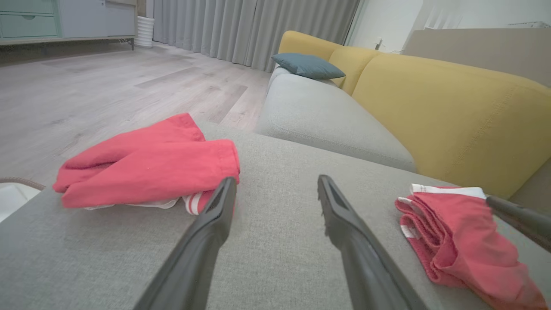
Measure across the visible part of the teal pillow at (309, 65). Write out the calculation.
Actual size ≈ 63.3 cm
Endpoints: (272, 56), (344, 75)
Size in pixels = √((344 - 272)² + (75 - 56)²) = 74 px
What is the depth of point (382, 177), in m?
0.429
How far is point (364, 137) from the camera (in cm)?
71.2
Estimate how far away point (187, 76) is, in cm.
206.4
